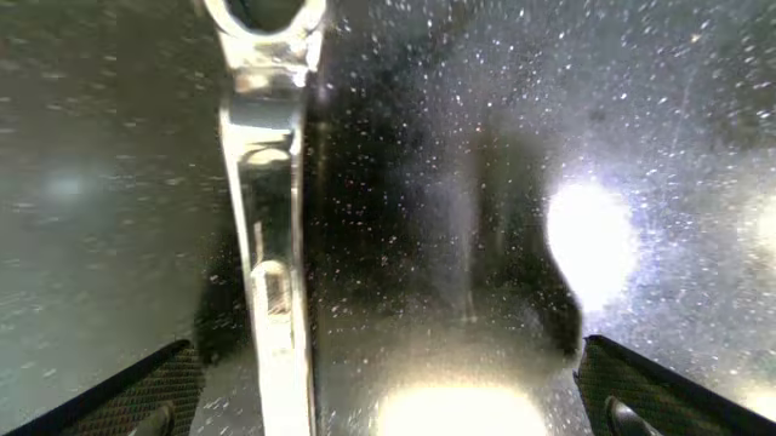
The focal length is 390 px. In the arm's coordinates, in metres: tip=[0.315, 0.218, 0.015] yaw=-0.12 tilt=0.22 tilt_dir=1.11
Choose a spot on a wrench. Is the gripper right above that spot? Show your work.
Wrench: at (273, 242)
Spot straight below the gripper: (380, 345)
Offset right in the picture ≈ -0.025 m
Offset up in the picture ≈ 0.030 m
Picture right, in the arm's axes = (cos(yaw), sin(yaw)) = (cos(-0.12), sin(-0.12)) = (0.993, -0.120)
Picture up, in the arm's axes = (-sin(yaw), cos(yaw)) = (0.120, 0.993)
Move = offset right · picture right + offset up · picture up = -0.025 · (0.993, -0.120) + 0.030 · (0.120, 0.993) = (-0.021, 0.033) m
Target = tip + move = (0.315, 0.218) + (-0.021, 0.033) = (0.294, 0.251) m
Distance to move = √((-0.021)² + 0.033²) = 0.039 m
Lined up (within 0.02 m)? 0.039 ≥ 0.02, so no
